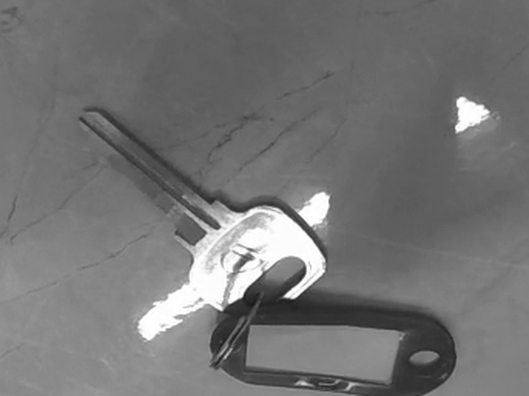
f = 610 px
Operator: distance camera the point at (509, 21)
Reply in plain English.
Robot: It's roughly 9.4 cm from the lens.
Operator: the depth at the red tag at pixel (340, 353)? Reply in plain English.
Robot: About 12.1 cm.
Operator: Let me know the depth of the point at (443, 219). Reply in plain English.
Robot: About 10.9 cm from the camera.
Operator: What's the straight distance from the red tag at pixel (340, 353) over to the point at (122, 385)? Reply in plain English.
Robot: Straight line: 5.0 cm.
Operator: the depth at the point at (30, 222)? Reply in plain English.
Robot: I'd say 11.6 cm.
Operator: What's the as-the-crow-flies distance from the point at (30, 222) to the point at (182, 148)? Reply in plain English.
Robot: ~3.6 cm
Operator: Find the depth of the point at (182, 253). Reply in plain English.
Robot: 11.7 cm or so.
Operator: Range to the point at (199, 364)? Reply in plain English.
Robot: Roughly 12.9 cm from the viewpoint.
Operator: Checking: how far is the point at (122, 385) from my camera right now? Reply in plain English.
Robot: It's about 13.4 cm away.
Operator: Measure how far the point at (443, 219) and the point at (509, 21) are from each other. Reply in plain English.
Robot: That's roughly 3.4 cm.
